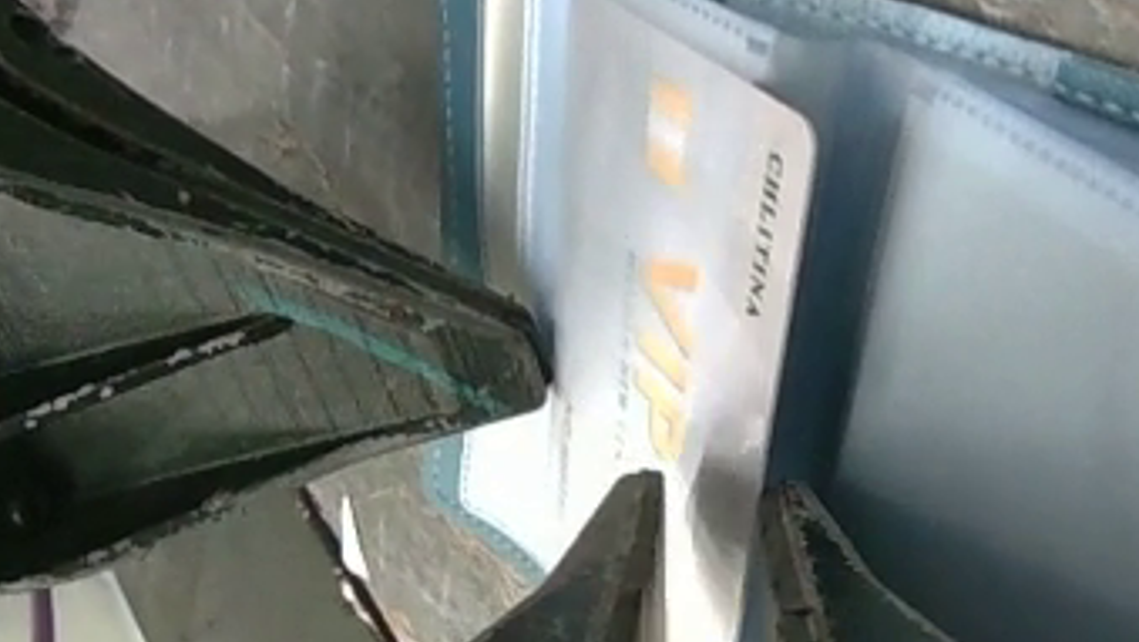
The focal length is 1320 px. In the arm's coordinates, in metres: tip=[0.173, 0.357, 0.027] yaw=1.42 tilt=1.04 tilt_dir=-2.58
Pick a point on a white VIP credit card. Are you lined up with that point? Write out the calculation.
White VIP credit card: pixel (670, 176)
Where the gripper would land, going straight down: (726, 501)
Offset right in the image ≈ -0.008 m
Offset up in the image ≈ 0.037 m
Image right, in the arm's axes = (cos(yaw), sin(yaw)) = (cos(1.42), sin(1.42)) = (0.150, 0.989)
Image up, in the arm's axes = (-sin(yaw), cos(yaw)) = (-0.989, 0.150)
Move = offset right · image right + offset up · image up = -0.008 · (0.150, 0.989) + 0.037 · (-0.989, 0.150) = (-0.038, -0.002) m
Goal = tip + move = (0.173, 0.357) + (-0.038, -0.002) = (0.135, 0.355) m
Length of the move = √((-0.038)² + (-0.002)²) = 0.038 m
Lined up (within 0.02 m)? 0.038 ≥ 0.02, so no
